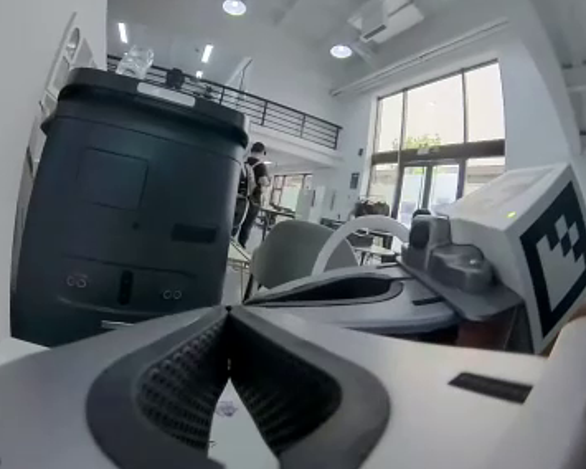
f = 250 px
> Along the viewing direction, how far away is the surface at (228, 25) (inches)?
Roughly 177.4 in from the viewpoint.
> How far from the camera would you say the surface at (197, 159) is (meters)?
Close to 0.547 m.
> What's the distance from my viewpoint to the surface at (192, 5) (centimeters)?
That's 391.7 cm.
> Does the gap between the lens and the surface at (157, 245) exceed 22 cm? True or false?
True.
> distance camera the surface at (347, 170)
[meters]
That's 6.802 m.
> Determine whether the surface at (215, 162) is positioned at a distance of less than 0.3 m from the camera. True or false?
False.
